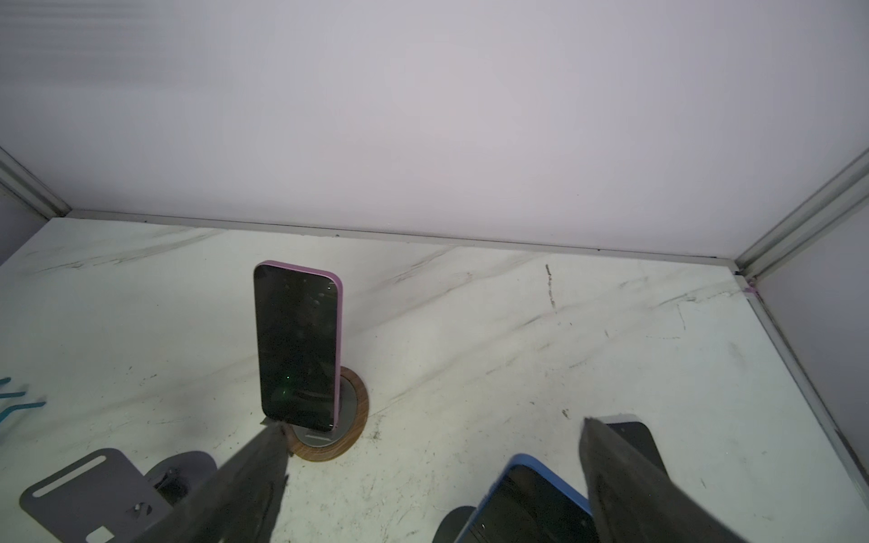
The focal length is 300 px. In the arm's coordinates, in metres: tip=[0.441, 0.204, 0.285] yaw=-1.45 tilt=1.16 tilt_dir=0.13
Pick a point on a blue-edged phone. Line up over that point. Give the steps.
Blue-edged phone: at (532, 507)
Where the gripper would land: (436, 507)
Offset right in the image ≈ 0.054 m
Offset up in the image ≈ -0.009 m
Image right, in the arm's axes = (cos(yaw), sin(yaw)) = (cos(-1.45), sin(-1.45)) = (0.121, -0.993)
Image up, in the arm's axes = (-sin(yaw), cos(yaw)) = (0.993, 0.121)
Move = offset right * image right + offset up * image up = 0.054 * (0.121, -0.993) + (-0.009) * (0.993, 0.121) = (-0.002, -0.055) m
Target = tip + move = (0.441, 0.204) + (-0.002, -0.055) = (0.439, 0.149) m
Length of the move = sqrt((-0.002)^2 + (-0.055)^2) = 0.055 m
Lined up before the move (within 0.02 m)? 0.055 >= 0.02, so no
